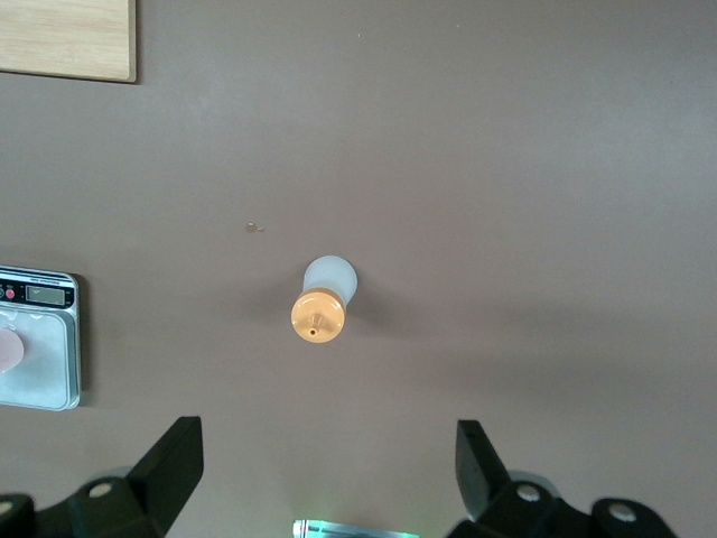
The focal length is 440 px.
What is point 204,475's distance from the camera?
0.663 metres

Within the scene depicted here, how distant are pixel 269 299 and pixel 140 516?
50.7cm

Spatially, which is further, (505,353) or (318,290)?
(505,353)

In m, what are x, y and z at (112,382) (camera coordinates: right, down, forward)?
(-0.370, 0.166, 0.639)

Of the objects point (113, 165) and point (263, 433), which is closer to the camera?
point (113, 165)

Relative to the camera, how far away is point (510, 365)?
597mm

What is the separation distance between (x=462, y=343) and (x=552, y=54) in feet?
1.244

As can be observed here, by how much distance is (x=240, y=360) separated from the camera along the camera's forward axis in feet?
2.033

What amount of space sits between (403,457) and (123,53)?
0.663 m

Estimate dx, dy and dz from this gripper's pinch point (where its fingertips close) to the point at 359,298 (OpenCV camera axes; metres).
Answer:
(0.008, -0.022, 0.427)

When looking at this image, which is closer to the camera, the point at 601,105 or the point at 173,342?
the point at 601,105

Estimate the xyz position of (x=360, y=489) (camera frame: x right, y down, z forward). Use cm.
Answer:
(-0.2, 33.0, 65.1)

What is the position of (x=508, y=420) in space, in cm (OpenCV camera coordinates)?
(20.9, 21.3, 61.4)

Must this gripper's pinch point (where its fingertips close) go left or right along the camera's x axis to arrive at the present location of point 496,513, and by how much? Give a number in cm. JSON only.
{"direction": "right", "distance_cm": 4.2}

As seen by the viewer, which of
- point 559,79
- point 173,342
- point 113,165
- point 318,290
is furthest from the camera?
point 173,342

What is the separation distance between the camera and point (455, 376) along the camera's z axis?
1.983ft

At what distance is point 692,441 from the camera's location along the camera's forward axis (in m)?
0.602

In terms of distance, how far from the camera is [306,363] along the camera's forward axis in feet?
2.017

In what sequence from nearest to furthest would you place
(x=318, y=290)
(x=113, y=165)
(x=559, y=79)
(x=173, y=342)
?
(x=318, y=290) → (x=559, y=79) → (x=113, y=165) → (x=173, y=342)

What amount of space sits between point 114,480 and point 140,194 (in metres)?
0.545

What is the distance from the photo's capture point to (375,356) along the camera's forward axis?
60.6cm

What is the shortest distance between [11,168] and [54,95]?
0.118 m

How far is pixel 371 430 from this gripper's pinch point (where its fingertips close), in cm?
49.8

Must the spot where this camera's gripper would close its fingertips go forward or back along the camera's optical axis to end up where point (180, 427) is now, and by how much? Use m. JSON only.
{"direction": "back", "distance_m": 0.026}

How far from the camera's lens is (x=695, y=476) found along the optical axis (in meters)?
0.613

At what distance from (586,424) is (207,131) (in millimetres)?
653

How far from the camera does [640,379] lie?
0.589 meters
